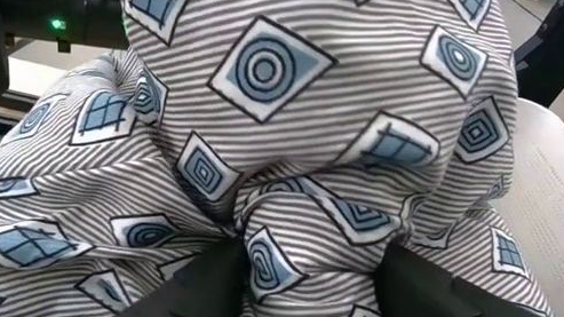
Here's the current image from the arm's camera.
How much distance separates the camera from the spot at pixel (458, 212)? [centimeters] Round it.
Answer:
10 centimeters
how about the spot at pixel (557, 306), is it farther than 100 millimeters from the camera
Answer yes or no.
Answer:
yes
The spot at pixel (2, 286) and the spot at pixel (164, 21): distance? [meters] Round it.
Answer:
0.08 meters
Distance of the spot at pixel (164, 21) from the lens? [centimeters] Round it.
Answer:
8 centimeters
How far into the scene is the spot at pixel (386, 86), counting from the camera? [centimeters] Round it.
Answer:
8 centimeters
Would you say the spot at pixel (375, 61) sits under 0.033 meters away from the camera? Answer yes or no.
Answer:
no
